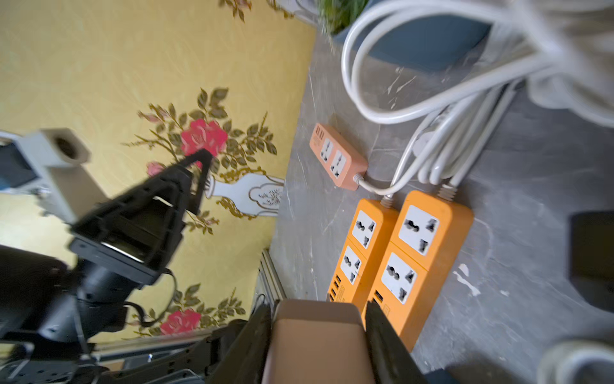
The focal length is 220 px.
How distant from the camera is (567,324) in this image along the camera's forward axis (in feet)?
0.44

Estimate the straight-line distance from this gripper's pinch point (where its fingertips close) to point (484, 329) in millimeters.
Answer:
164

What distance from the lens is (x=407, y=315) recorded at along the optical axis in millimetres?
200

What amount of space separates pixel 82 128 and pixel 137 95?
134mm

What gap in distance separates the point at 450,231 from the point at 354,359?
0.15 m

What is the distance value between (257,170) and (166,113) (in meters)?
0.26

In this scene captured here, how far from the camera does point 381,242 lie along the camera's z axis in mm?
249

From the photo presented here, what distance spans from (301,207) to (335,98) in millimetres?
231

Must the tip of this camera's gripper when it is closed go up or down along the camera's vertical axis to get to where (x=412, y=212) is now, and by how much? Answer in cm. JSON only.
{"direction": "up", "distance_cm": 3.2}

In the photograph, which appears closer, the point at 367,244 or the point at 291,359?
the point at 291,359

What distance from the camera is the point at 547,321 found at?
141 millimetres

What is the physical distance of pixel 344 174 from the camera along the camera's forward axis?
12.59 inches

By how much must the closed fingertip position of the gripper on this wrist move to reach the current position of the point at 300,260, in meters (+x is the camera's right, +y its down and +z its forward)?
(-0.027, 0.090, 0.381)

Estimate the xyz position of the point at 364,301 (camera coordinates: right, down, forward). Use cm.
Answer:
(6.5, 12.6, 26.9)

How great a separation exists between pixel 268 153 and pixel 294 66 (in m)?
0.23

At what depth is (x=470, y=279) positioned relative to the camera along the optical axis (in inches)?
7.27

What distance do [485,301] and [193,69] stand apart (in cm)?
65.4

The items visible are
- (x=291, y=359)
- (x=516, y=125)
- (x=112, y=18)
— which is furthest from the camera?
(x=112, y=18)

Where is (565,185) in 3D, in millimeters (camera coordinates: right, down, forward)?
(167, -5, 142)

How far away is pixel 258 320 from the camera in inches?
3.22

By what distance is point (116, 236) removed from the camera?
0.18 meters

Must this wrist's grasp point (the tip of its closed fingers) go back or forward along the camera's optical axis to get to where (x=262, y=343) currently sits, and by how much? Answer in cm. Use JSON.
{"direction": "back", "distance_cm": 1.8}

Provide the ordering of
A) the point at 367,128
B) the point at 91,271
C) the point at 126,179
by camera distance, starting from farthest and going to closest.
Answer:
the point at 126,179 → the point at 367,128 → the point at 91,271

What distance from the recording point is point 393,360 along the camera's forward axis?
0.211 feet

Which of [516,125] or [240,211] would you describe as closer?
[516,125]

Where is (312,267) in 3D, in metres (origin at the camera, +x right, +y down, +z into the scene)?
(0.000, 0.135, 0.422)

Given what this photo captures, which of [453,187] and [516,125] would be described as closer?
[516,125]
